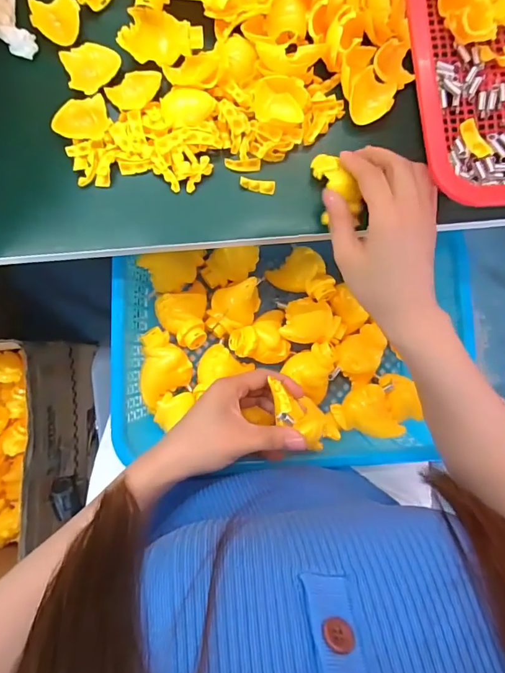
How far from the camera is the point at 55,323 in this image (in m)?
1.11

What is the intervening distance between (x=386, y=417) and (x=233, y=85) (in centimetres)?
34.9

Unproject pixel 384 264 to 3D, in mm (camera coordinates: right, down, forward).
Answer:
(98, -54, 320)

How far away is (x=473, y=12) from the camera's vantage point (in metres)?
0.34

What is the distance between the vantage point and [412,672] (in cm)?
17.3

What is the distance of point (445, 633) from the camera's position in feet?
0.60

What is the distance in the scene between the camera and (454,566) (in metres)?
0.20

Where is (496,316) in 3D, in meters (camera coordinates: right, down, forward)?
(0.646, -0.057, 1.157)

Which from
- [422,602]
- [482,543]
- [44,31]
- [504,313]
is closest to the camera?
[422,602]

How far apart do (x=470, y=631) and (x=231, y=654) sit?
0.10 meters

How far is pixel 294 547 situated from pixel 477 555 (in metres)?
0.08

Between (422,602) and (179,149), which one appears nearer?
(422,602)

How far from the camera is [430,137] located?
0.986 feet

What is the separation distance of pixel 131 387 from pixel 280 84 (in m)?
0.31

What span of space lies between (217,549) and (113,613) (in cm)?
4.9

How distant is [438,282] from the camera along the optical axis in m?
0.47

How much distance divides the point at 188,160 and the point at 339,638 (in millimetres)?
325

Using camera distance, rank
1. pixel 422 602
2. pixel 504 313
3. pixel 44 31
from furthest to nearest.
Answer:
pixel 504 313, pixel 44 31, pixel 422 602

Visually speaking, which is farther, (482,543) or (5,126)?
(5,126)

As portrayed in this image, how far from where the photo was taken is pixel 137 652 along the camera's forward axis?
0.576 feet

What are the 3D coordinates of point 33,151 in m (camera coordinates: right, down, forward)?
(-0.207, -0.176, 0.398)

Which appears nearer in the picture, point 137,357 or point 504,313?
point 137,357

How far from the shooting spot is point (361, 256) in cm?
32.3
